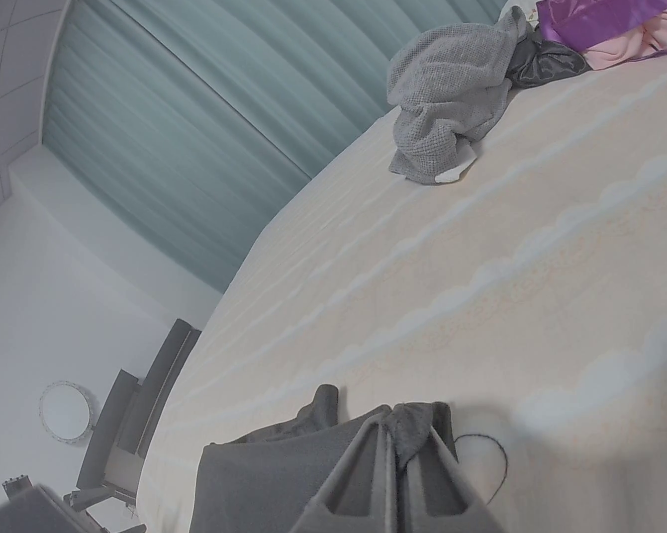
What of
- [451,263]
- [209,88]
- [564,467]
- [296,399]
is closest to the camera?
[564,467]

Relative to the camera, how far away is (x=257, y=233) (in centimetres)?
198.9

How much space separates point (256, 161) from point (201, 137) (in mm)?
417

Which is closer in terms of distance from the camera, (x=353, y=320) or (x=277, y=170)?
(x=353, y=320)

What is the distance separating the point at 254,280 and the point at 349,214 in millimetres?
390

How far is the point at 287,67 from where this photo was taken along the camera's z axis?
119.0 cm

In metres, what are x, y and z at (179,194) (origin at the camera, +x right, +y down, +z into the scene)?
(-1.194, -0.554, 1.876)

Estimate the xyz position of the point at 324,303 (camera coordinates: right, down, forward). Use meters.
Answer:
(-0.010, 0.037, 0.262)

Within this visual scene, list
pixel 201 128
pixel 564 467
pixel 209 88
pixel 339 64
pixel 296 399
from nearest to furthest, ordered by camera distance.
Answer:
pixel 564 467
pixel 296 399
pixel 339 64
pixel 209 88
pixel 201 128

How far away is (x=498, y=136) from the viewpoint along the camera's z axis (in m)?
0.204

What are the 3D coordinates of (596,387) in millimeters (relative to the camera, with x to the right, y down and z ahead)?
(88, 41, 53)

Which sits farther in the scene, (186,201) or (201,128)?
(186,201)

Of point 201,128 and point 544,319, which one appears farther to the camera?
point 201,128

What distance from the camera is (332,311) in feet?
0.782

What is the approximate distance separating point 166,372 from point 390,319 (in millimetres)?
2456

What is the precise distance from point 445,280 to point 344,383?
0.311 ft

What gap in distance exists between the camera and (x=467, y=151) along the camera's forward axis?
0.699ft

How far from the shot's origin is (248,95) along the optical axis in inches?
52.07

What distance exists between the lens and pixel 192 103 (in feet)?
4.582

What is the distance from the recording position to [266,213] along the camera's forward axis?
1852mm

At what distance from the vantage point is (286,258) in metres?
0.526

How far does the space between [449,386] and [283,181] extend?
5.598 ft

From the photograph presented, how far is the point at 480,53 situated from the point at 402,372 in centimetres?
34.1
